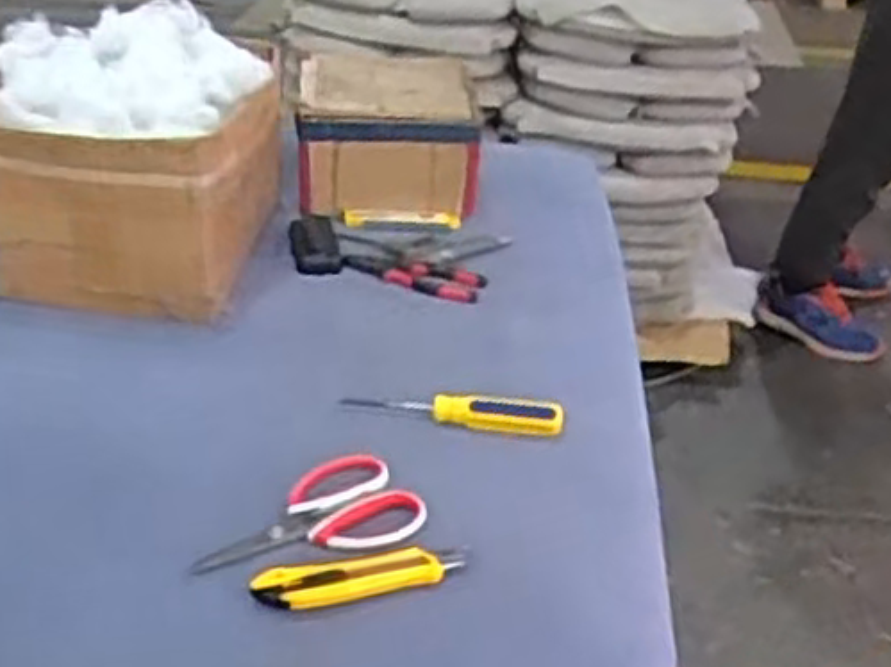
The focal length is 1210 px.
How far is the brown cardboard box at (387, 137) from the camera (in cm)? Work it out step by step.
Endpoints: (296, 137), (481, 137)
Real size ≈ 21.9 cm
Size in pixels = 481 − 296 = 185 px
Distance = focal length × real size ÷ size in pixels = 1210 × 21.9 ÷ 185 = 143.2 cm
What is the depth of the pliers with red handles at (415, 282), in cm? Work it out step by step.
Endpoints: (343, 260), (480, 293)
Real size ≈ 15.1 cm
Size in pixels = √((480 − 343)² + (293 − 260)²) = 141 px
Distance = focal length × real size ÷ size in pixels = 1210 × 15.1 ÷ 141 = 129.6 cm
